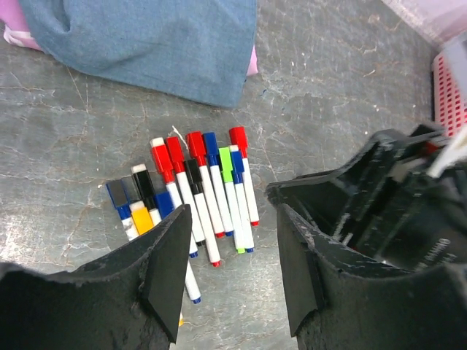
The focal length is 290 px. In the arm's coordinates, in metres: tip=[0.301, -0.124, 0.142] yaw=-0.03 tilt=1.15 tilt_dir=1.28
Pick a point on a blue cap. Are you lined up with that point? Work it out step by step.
Blue cap: at (209, 136)
Going straight down, the gripper lands at: (165, 221)
Error right in the image ≈ 0.036 m
Error up in the image ≈ 0.081 m
Image right, in the arm's axes = (cos(yaw), sin(yaw)) = (cos(-0.03), sin(-0.03)) = (1.000, -0.030)
Image up, in the arm's axes = (-sin(yaw), cos(yaw)) = (0.030, 1.000)
Move = error right · image right + error up · image up = 0.036 · (1.000, -0.030) + 0.081 · (0.030, 1.000) = (0.038, 0.080) m
New position = tip + move = (0.301, -0.124) + (0.038, 0.080) = (0.339, -0.044) m
Distance to move = √(0.038² + 0.080²) = 0.089 m
Lined up (within 0.02 m)? 0.089 ≥ 0.02, so no
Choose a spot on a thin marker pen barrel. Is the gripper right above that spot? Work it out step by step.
Thin marker pen barrel: at (197, 149)
Going straight down, the gripper lands at: (165, 221)
Error right in the image ≈ 0.024 m
Error up in the image ≈ 0.068 m
Image right, in the arm's axes = (cos(yaw), sin(yaw)) = (cos(-0.03), sin(-0.03)) = (1.000, -0.030)
Image up, in the arm's axes = (-sin(yaw), cos(yaw)) = (0.030, 1.000)
Move = error right · image right + error up · image up = 0.024 · (1.000, -0.030) + 0.068 · (0.030, 1.000) = (0.026, 0.067) m
New position = tip + move = (0.301, -0.124) + (0.026, 0.067) = (0.327, -0.057) m
Distance to move = √(0.026² + 0.067²) = 0.072 m
Lined up (within 0.02 m)? 0.072 ≥ 0.02, so no
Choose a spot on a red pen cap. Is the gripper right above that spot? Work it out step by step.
Red pen cap: at (159, 152)
Going straight down, the gripper lands at: (165, 221)
Error right in the image ≈ -0.012 m
Error up in the image ≈ 0.060 m
Image right, in the arm's axes = (cos(yaw), sin(yaw)) = (cos(-0.03), sin(-0.03)) = (1.000, -0.030)
Image up, in the arm's axes = (-sin(yaw), cos(yaw)) = (0.030, 1.000)
Move = error right · image right + error up · image up = -0.012 · (1.000, -0.030) + 0.060 · (0.030, 1.000) = (-0.010, 0.060) m
New position = tip + move = (0.301, -0.124) + (-0.010, 0.060) = (0.291, -0.064) m
Distance to move = √((-0.010)² + 0.060²) = 0.061 m
Lined up (within 0.02 m)? 0.061 ≥ 0.02, so no
